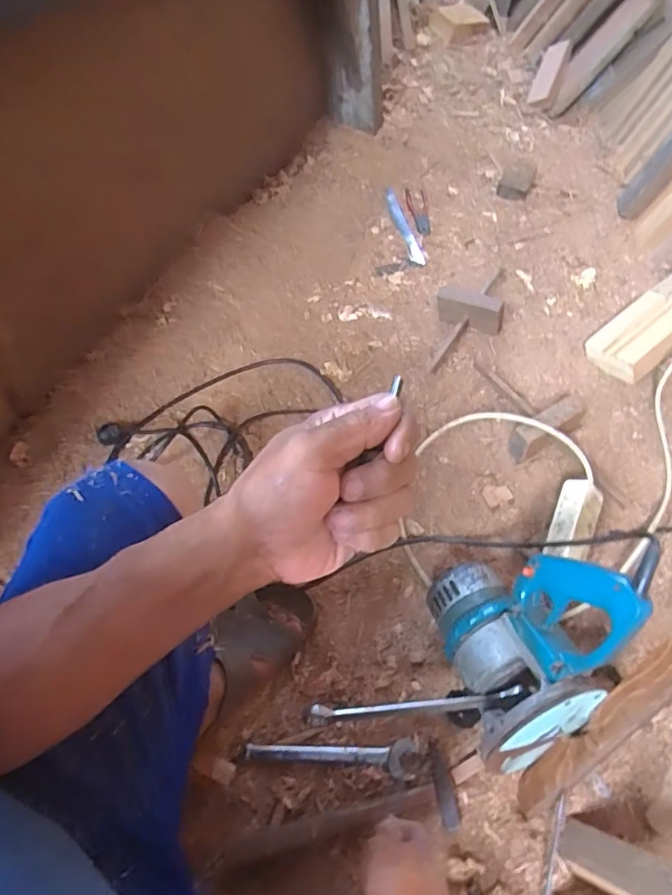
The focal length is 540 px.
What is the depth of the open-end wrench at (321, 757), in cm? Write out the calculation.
Opposite edges: (242, 755), (421, 755)
Actual size across the view: about 22.4 cm
Size in the image = 421 - 242 = 179 px
Distance = focal length * actual size / size in the image = 540 * 22.4 / 179 = 67.6 cm
